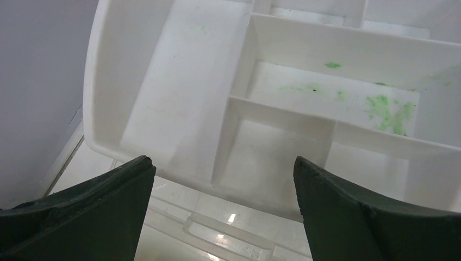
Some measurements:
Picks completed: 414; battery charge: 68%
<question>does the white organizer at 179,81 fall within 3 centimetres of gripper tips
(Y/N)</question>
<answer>N</answer>
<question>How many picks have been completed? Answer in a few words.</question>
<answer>414 picks</answer>
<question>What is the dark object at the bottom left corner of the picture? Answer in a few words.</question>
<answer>A gripper finger</answer>
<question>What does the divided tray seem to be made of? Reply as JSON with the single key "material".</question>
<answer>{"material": "plastic"}</answer>
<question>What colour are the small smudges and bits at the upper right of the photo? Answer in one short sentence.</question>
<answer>The smudges and bits are green.</answer>
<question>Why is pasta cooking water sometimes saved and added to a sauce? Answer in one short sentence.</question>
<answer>Its starch helps thicken the sauce and makes it cling to the pasta.</answer>
